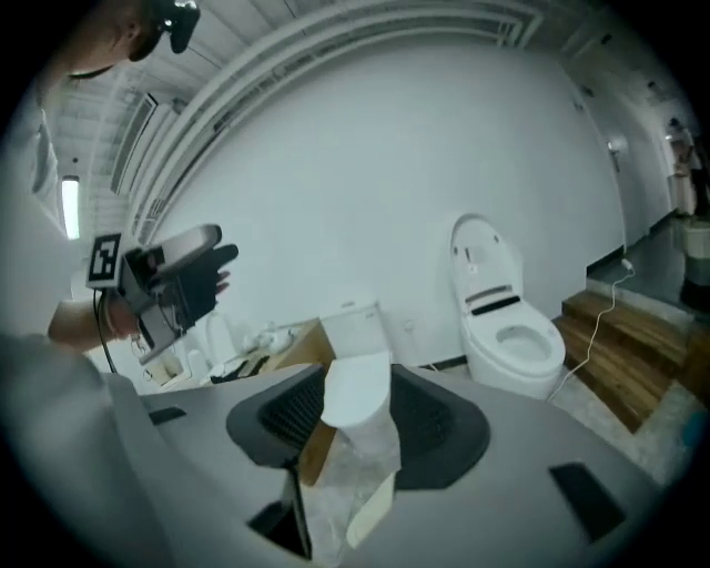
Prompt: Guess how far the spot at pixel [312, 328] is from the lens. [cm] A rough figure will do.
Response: The spot at pixel [312, 328] has a depth from the camera of 101 cm.

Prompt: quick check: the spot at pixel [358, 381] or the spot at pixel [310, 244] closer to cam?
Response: Out of the spot at pixel [358, 381] and the spot at pixel [310, 244], closest to the camera is the spot at pixel [358, 381].

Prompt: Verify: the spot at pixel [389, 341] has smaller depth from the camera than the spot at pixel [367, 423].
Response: nope

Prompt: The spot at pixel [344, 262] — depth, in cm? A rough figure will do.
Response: The camera is separated from the spot at pixel [344, 262] by 106 cm.

